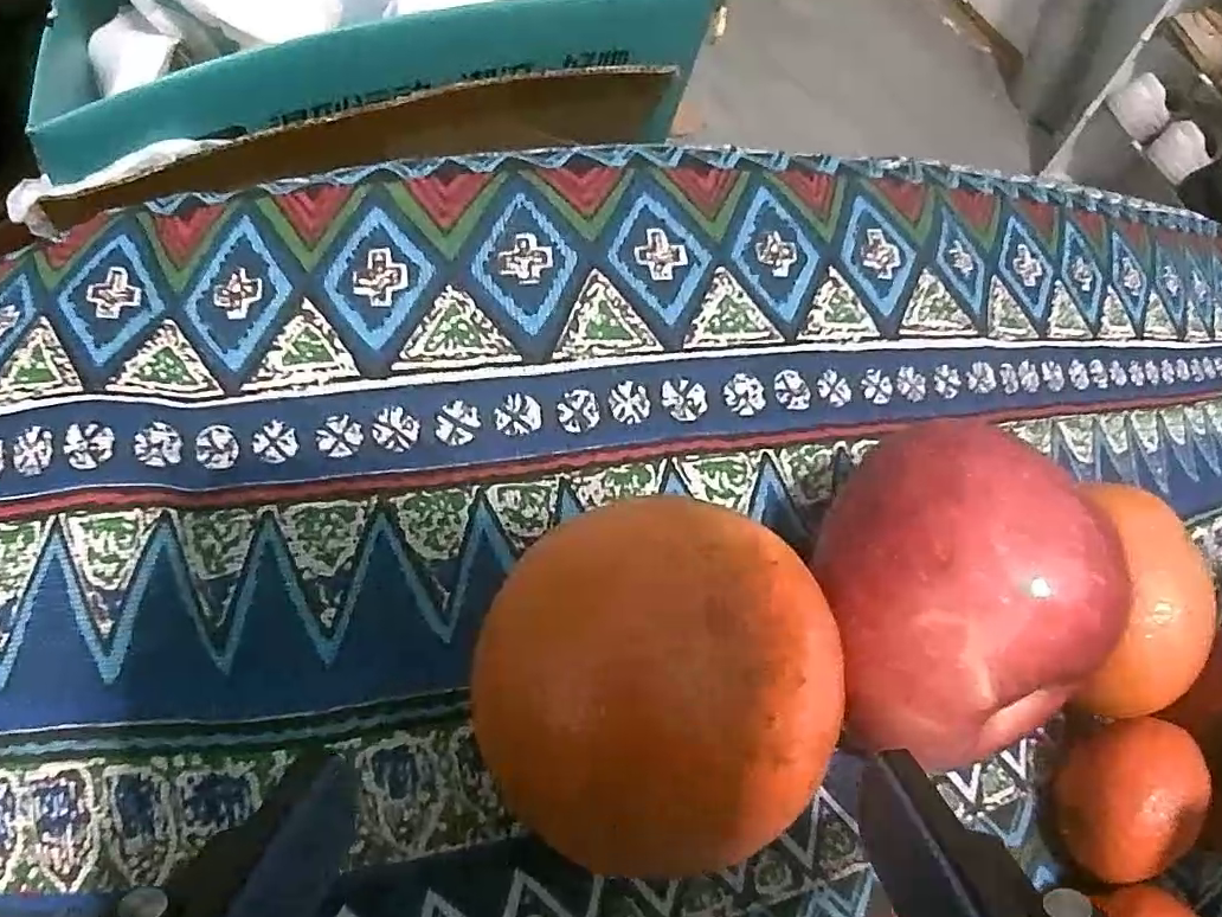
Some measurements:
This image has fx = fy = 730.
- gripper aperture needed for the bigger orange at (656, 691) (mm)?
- about 61 mm
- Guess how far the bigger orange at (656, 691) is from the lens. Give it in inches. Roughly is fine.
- about 4 in
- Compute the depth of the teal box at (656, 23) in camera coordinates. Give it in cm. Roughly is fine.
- about 29 cm
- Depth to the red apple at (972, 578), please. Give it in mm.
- about 111 mm
